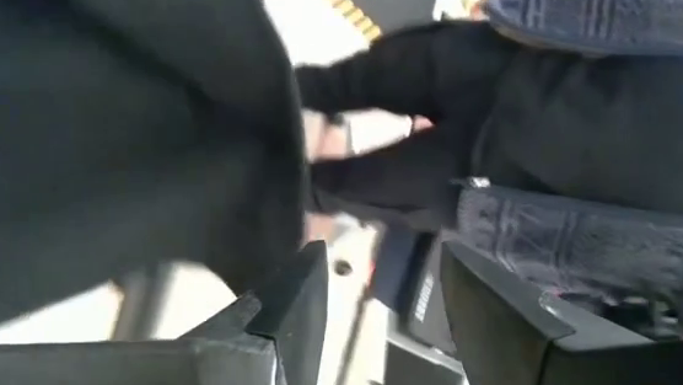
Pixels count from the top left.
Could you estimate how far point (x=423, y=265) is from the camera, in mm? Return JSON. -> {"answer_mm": 984}
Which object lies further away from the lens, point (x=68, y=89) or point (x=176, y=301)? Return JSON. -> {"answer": "point (x=176, y=301)"}
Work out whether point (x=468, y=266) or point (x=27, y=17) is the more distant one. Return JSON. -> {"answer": "point (x=27, y=17)"}
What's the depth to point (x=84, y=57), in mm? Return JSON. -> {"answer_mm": 139}
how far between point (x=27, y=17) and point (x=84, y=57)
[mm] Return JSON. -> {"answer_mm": 18}
